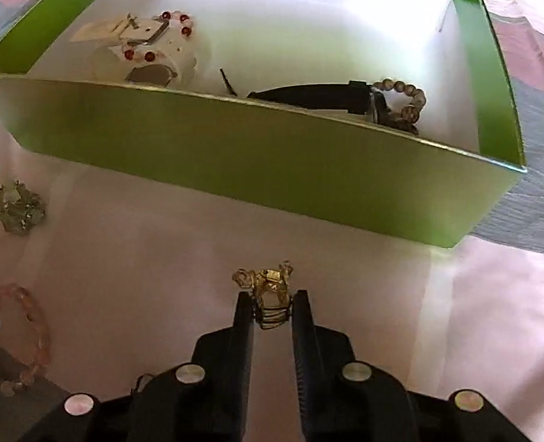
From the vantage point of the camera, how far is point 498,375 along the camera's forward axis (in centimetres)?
14.1

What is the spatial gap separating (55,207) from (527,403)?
0.270 metres

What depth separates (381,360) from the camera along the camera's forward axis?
14.8cm

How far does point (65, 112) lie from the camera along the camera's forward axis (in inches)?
5.87

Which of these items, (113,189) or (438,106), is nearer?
(113,189)

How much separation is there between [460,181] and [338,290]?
0.238 feet

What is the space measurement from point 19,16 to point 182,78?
0.275m

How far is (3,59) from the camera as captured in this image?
16.0 centimetres

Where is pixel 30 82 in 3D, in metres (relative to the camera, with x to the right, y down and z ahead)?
(-0.111, -0.063, 0.134)

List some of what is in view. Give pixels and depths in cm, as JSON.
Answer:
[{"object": "small gold ornament", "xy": [267, 283], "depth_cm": 12.2}, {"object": "black watch", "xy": [314, 93], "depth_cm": 19.5}]

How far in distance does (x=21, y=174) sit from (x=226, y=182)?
13.9 cm

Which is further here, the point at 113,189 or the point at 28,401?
the point at 113,189

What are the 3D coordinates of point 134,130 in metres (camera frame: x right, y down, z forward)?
(-0.060, -0.039, 0.150)

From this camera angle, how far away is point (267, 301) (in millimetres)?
120

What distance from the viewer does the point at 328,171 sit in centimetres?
14.1

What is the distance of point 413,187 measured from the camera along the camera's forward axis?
0.135 metres

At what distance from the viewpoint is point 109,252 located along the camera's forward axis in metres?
0.170

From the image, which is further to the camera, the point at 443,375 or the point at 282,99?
the point at 282,99
